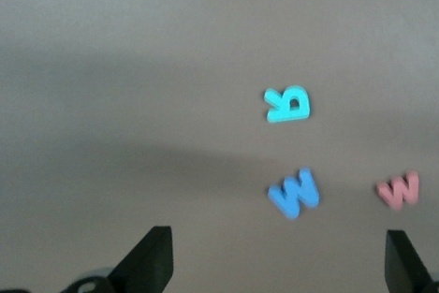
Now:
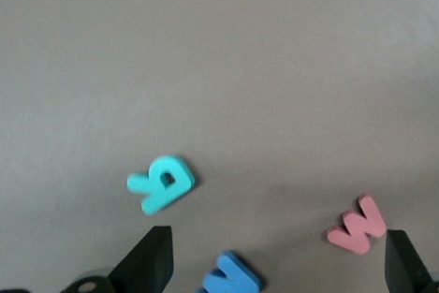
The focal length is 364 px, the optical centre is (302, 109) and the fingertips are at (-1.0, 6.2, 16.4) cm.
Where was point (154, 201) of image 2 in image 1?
[278, 115]
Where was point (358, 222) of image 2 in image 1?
[401, 188]
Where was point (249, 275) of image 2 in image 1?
[315, 189]
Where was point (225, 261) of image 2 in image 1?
[303, 172]
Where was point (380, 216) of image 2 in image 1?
[417, 190]
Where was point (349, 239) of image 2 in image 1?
[391, 197]
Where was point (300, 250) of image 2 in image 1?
[355, 188]
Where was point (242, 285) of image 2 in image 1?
[309, 193]
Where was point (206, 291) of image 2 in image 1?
[283, 188]
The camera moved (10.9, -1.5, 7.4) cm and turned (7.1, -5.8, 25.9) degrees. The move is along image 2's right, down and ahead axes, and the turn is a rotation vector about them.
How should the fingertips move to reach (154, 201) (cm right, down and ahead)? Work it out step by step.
Same point in image 1: (278, 115)
Lens distortion: small
With the camera's turn undone = (278, 115) rotated by (-7.1, 5.8, -25.9) degrees = (329, 161)
Disparity in x = 329 - 154 = 175 px
Pixels from centre = 329 - 302 = 27 px
Depth = (focal length * move right - pixels from centre * move ahead) / disparity = (364 * 10.9 - 27 * 7.4) / 175 = (3967.6 - 199.8) / 175 = 3767.8 / 175 = 21.5 cm
Right of the camera = (x - centre x) * depth / focal length = (154 - 302) * 21.5 / 364 = -8.7 cm
Down from the camera = (y - centre y) * depth / focal length = (201 - 109) * 21.5 / 364 = 5.4 cm
From the fingertips = (right, down, depth) - fingertips = (-8.7, 5.4, 21.5) - (-1.0, 6.2, 16.4) = (-7.7, -0.8, 5.1) cm
Would the fingertips close on that exact spot? no
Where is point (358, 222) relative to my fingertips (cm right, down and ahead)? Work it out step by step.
Same point in image 1: (401, 188)
Lens distortion: small
With the camera's turn undone = (401, 188) rotated by (-7.1, 5.8, -25.9) degrees = (481, 175)
Disparity in x = 481 - 358 = 123 px
Pixels from centre = 481 - 302 = 179 px
Depth = (focal length * move right - pixels from centre * move ahead) / disparity = (364 * 10.9 - 179 * 7.4) / 123 = (3967.6 - 1324.6) / 123 = 2643 / 123 = 21.5 cm
Right of the camera = (x - centre x) * depth / focal length = (358 - 302) * 21.5 / 364 = 3.3 cm
Down from the camera = (y - centre y) * depth / focal length = (222 - 109) * 21.5 / 364 = 6.7 cm
From the fingertips = (right, down, depth) - fingertips = (3.3, 6.7, 21.5) - (-1.0, 6.2, 16.4) = (4.3, 0.5, 5.1) cm
Would the fingertips close on that exact spot? no
